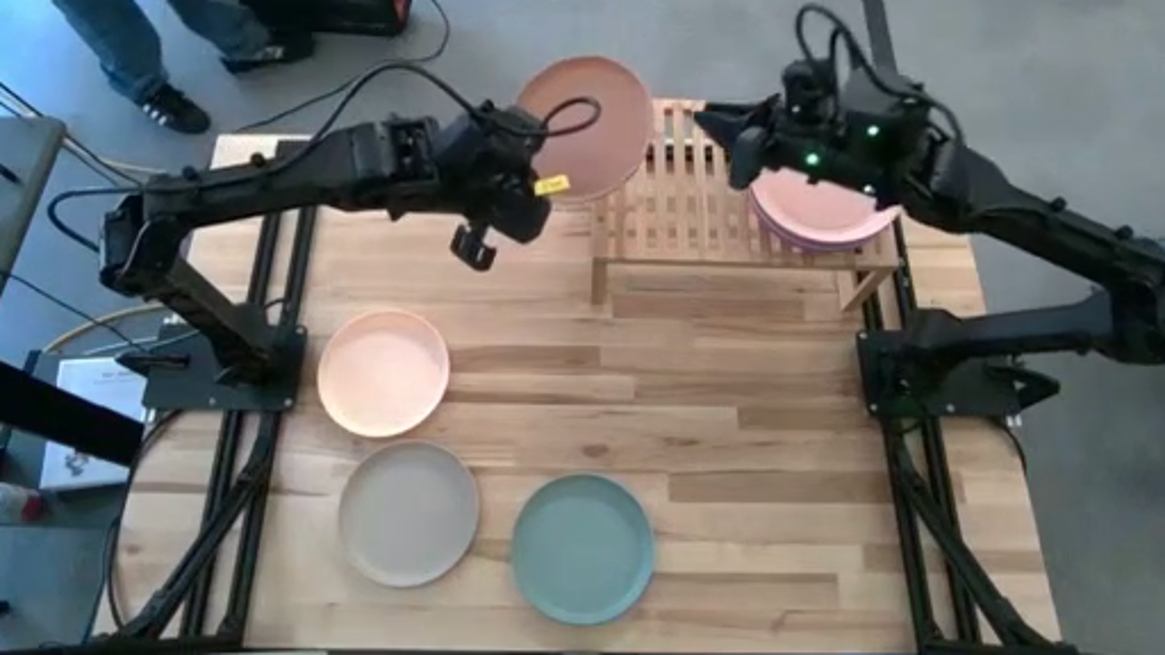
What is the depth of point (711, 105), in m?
0.793
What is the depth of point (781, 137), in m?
0.723
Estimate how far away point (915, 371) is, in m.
0.917
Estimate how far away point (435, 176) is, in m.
0.665
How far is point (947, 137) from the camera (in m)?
0.679
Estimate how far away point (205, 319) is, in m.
0.827
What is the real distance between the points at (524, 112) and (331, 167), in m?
0.218
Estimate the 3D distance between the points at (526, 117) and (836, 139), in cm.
31.1
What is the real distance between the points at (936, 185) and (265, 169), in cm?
60.7
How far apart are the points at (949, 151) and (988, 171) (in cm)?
3.9
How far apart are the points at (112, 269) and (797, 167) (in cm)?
66.5
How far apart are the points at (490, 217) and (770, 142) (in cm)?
29.0
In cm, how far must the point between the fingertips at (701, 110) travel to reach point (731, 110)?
3.2
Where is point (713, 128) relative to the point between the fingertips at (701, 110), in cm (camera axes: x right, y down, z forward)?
0.7, 2.4, -2.4
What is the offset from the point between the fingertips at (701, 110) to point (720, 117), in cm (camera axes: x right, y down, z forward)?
1.2, 1.5, -3.6
